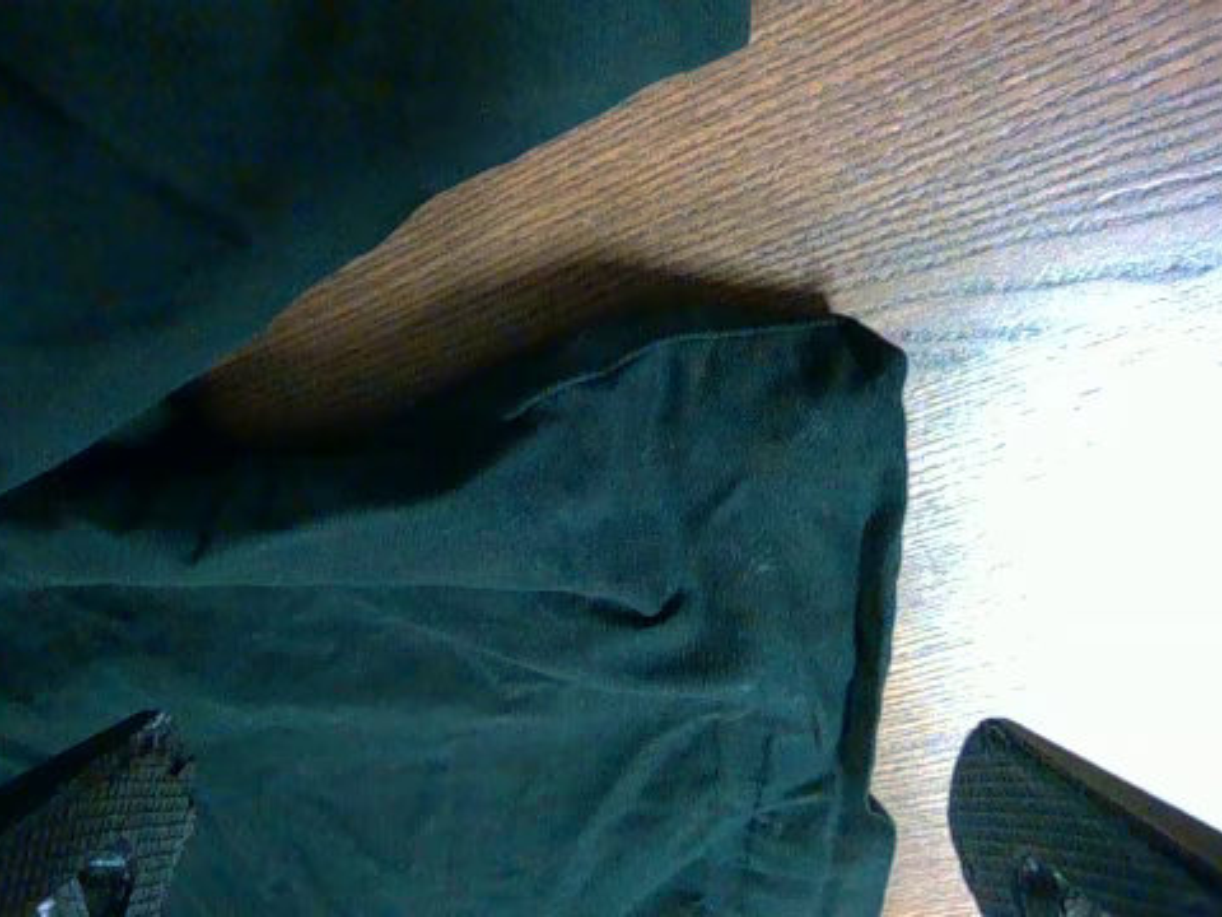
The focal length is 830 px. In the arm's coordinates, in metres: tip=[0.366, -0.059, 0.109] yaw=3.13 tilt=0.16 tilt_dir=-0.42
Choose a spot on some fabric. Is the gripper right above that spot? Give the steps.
Fabric: pixel (495, 625)
Where the gripper would land: (637, 446)
Gap right in the picture ≈ -0.035 m
Gap up in the picture ≈ -0.052 m
Picture right, in the arm's axes = (cos(yaw), sin(yaw)) = (cos(3.13), sin(3.13)) = (-1.000, 0.012)
Picture up, in the arm's axes = (-sin(yaw), cos(yaw)) = (-0.012, -1.000)
Move = gap right × picture right + gap up × picture up = -0.035 × (-1.000, 0.012) + (-0.052) × (-0.012, -1.000) = (0.036, 0.052) m
New position = tip + move = (0.366, -0.059) + (0.036, 0.052) = (0.402, -0.007) m
Length of the move = √(0.036² + 0.052²) = 0.063 m
Lined up (within 0.02 m)? 0.063 ≥ 0.02, so no
